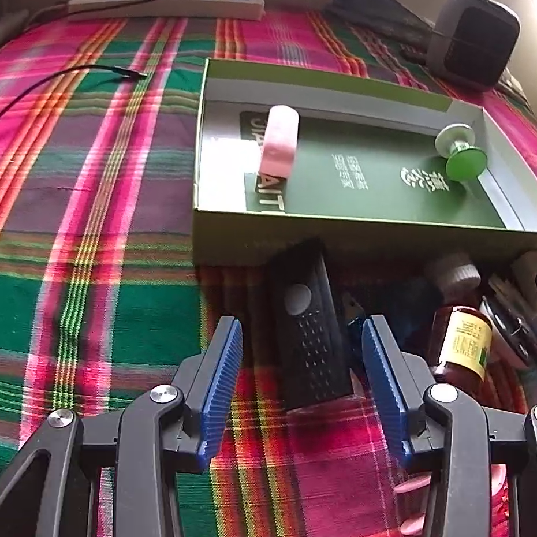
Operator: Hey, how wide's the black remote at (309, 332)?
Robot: Around 2.4 centimetres.
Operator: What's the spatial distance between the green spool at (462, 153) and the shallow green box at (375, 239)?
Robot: Around 12.4 centimetres.
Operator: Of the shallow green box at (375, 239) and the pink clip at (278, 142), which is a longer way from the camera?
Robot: The pink clip.
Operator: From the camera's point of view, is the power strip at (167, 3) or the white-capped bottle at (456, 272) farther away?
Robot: The power strip.
